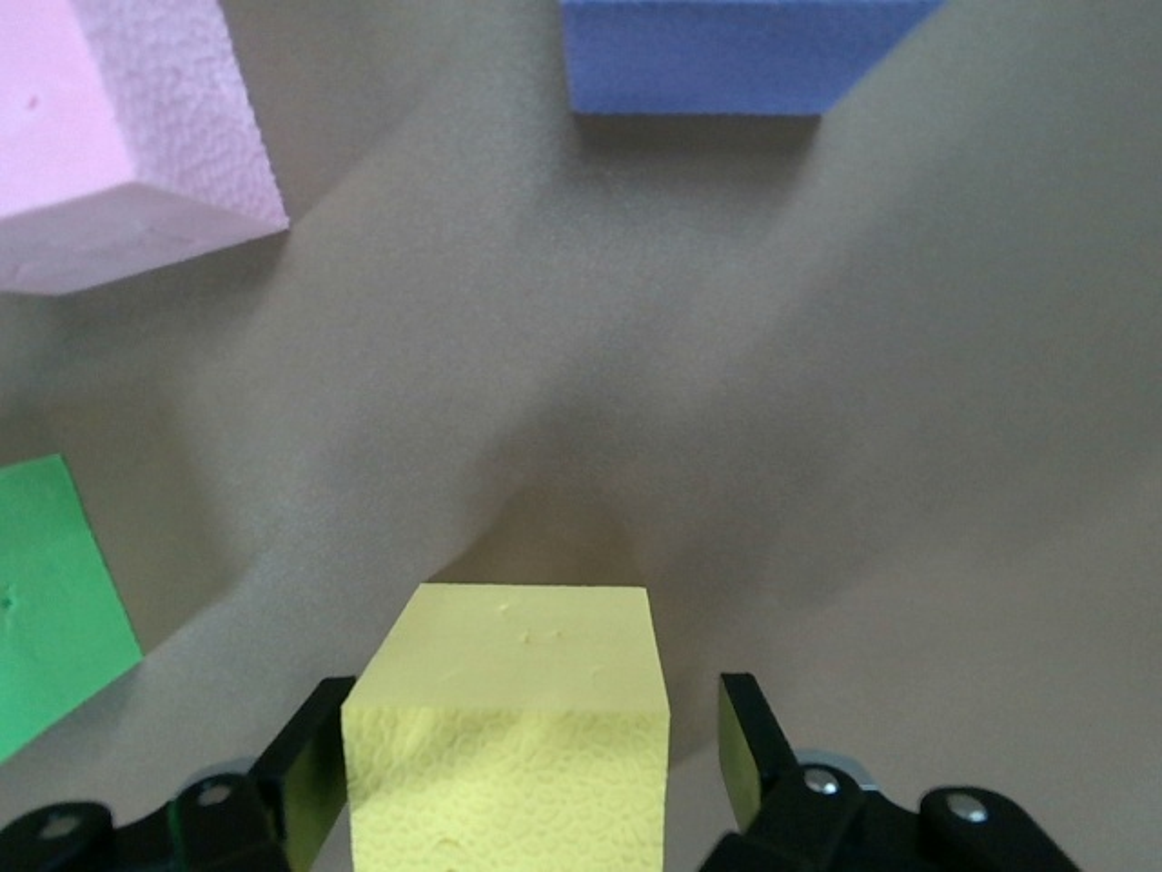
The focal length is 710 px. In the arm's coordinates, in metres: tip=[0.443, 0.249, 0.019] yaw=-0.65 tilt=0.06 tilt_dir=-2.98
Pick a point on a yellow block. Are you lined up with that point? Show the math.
Yellow block: at (505, 718)
Spot straight below the gripper: (538, 694)
Error right in the picture ≈ -0.001 m
Error up in the picture ≈ 0.017 m (as if seen from straight overhead; perspective puts the point's pixel below the landing spot)
Picture right, in the arm's axes = (cos(yaw), sin(yaw)) = (cos(-0.65), sin(-0.65)) = (0.796, -0.605)
Picture up, in the arm's axes = (-sin(yaw), cos(yaw)) = (0.605, 0.796)
Move = error right · picture right + error up · picture up = -0.001 · (0.796, -0.605) + 0.017 · (0.605, 0.796) = (0.009, 0.014) m
Target = tip + move = (0.443, 0.249) + (0.009, 0.014) = (0.452, 0.263) m
Distance to move = √(0.009² + 0.014²) = 0.017 m
Lined up (within 0.02 m)? 0.017 < 0.02, so yes
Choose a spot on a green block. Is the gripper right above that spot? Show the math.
Green block: at (66, 634)
Spot straight below the gripper: (538, 694)
Error right in the picture ≈ -0.115 m
Error up in the picture ≈ 0.011 m
Picture right, in the arm's axes = (cos(yaw), sin(yaw)) = (cos(-0.65), sin(-0.65)) = (0.796, -0.605)
Picture up, in the arm's axes = (-sin(yaw), cos(yaw)) = (0.605, 0.796)
Move = error right · picture right + error up · picture up = -0.115 · (0.796, -0.605) + 0.011 · (0.605, 0.796) = (-0.085, 0.078) m
Target = tip + move = (0.443, 0.249) + (-0.085, 0.078) = (0.358, 0.327) m
Distance to move = √((-0.085)² + 0.078²) = 0.115 m
Lined up (within 0.02 m)? 0.115 ≥ 0.02, so no
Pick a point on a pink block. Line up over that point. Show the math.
Pink block: at (135, 168)
Spot straight below the gripper: (538, 694)
Error right in the picture ≈ -0.061 m
Error up in the picture ≈ 0.111 m
Picture right, in the arm's axes = (cos(yaw), sin(yaw)) = (cos(-0.65), sin(-0.65)) = (0.796, -0.605)
Picture up, in the arm's axes = (-sin(yaw), cos(yaw)) = (0.605, 0.796)
Move = error right · picture right + error up · picture up = -0.061 · (0.796, -0.605) + 0.111 · (0.605, 0.796) = (0.019, 0.125) m
Target = tip + move = (0.443, 0.249) + (0.019, 0.125) = (0.462, 0.374) m
Distance to move = √(0.019² + 0.125²) = 0.126 m
Already lined up (within 0.02 m)? 0.126 ≥ 0.02, so no
